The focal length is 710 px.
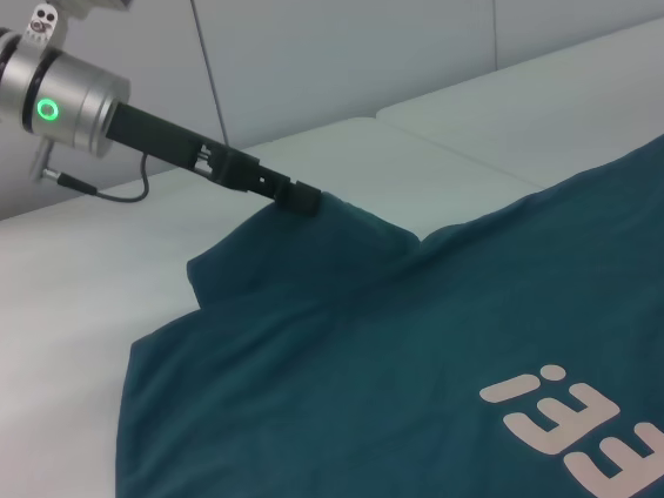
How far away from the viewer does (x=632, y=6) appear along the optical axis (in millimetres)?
1006

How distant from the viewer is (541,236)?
1.743ft

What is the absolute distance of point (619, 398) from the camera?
0.374 meters

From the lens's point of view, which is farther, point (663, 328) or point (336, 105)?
point (336, 105)

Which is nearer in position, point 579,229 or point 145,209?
point 579,229

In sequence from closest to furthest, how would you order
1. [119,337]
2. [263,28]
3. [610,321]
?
[610,321] < [119,337] < [263,28]

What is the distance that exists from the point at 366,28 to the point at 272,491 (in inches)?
25.03

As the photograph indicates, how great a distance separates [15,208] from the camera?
78.7 centimetres

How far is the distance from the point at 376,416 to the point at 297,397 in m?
0.052

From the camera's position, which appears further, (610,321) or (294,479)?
(610,321)

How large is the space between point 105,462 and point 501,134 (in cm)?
51.0

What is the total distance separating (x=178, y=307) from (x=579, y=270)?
295mm

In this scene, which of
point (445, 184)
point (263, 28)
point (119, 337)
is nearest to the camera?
point (119, 337)

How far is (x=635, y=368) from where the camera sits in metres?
0.391

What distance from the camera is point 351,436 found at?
38.5 centimetres

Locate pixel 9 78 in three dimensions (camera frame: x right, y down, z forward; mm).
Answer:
(-183, -98, 414)

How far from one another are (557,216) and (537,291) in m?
0.107

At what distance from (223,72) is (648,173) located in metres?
0.468

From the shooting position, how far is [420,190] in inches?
25.71

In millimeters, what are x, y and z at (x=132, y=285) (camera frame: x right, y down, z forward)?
(-163, 30, 589)

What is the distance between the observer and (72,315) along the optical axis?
22.10 inches

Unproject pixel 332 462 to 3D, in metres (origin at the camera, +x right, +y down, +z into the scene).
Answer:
(0.000, 0.110, 0.371)

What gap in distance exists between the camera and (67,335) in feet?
1.763
